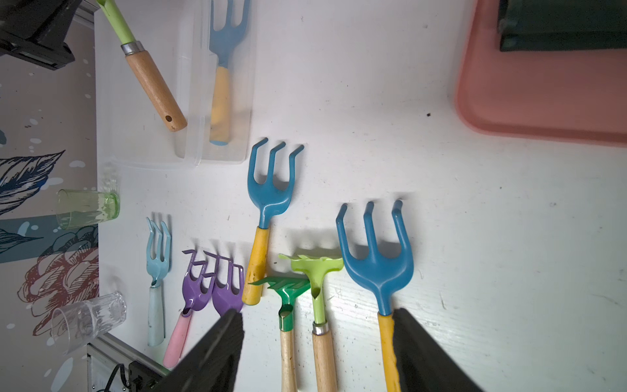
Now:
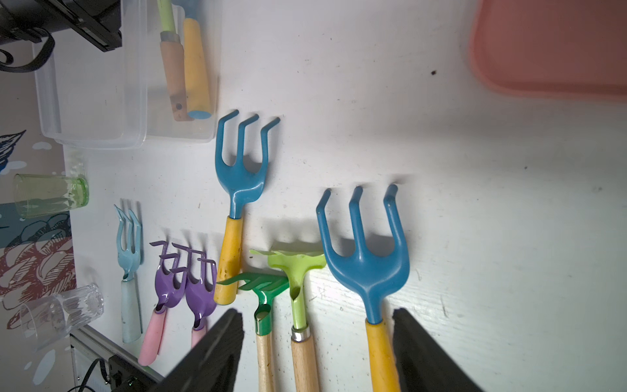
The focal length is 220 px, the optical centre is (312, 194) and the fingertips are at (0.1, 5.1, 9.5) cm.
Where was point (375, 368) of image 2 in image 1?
[387, 355]
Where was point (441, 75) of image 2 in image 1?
[434, 117]
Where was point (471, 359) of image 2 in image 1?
[466, 344]
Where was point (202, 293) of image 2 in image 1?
[228, 297]
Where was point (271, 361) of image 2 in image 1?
[293, 356]
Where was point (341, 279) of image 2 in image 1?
[356, 279]
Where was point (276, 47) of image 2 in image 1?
[301, 90]
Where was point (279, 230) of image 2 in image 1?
[301, 238]
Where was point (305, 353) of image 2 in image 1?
[325, 345]
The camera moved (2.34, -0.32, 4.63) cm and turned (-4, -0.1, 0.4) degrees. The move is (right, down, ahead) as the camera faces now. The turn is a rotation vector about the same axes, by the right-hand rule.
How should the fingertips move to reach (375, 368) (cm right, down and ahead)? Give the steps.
In image 1: (387, 355)
Lens distortion: small
Without the rotation = (387, 355) rotated by (4, 0.1, -0.4) degrees = (385, 332)
Shift in y = 332 - 368 = -36 px
Pixels from centre = 332 - 194 = 138 px
Depth = (focal length * move down - pixels from centre * move ahead) / shift = (220 * (-0.32) - 138 * 4.63) / (-36) = (-70.4 - 638.94) / (-36) = -709.34 / (-36) = 19.7 cm
Right of the camera: about 5.7 cm
Down from the camera: about 14.6 cm
From the fingertips = (right, down, depth) - fingertips = (5.7, 14.6, 19.7) - (0.1, 5.1, 9.5) = (5.6, 9.5, 10.2) cm
Between the fingers? no
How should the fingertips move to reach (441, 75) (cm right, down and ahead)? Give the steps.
In image 1: (434, 117)
Lens distortion: small
Without the rotation = (434, 117) rotated by (4, 0.1, -0.4) degrees = (437, 98)
Shift in y = 98 - 75 = 23 px
Pixels from centre = 98 - 194 = -96 px
Depth = (focal length * move down - pixels from centre * move ahead) / shift = (220 * (-0.32) - (-96) * 4.63) / 23 = (-70.4 - (-444.48)) / 23 = 374.08 / 23 = 16.3 cm
Right of the camera: about 9.5 cm
Down from the camera: about -8.3 cm
From the fingertips = (right, down, depth) - fingertips = (9.5, -8.3, 16.3) - (0.1, 5.1, 9.5) = (9.4, -13.4, 6.8) cm
Between the fingers? no
